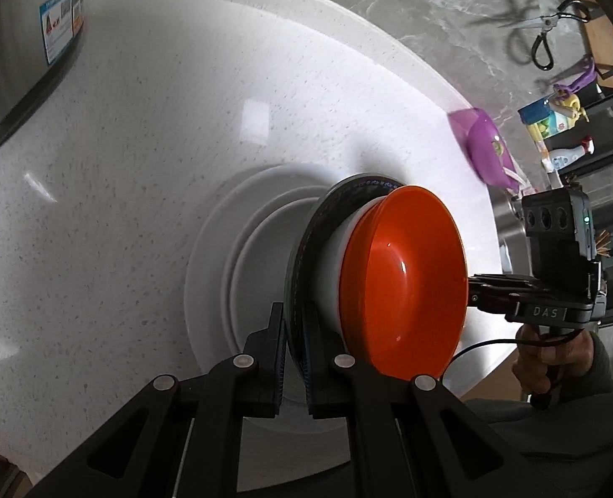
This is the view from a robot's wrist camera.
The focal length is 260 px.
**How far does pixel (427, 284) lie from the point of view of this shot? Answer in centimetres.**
17.4 centimetres from the camera.

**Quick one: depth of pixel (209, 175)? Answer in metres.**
It's about 0.178 metres away.

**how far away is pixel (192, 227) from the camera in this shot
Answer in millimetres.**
166 millimetres or so.

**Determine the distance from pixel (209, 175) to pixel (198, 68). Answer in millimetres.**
My estimate is 120 millimetres.

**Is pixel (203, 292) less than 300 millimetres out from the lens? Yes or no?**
Yes

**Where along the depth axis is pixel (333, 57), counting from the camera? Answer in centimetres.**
It's 29.0 centimetres away.

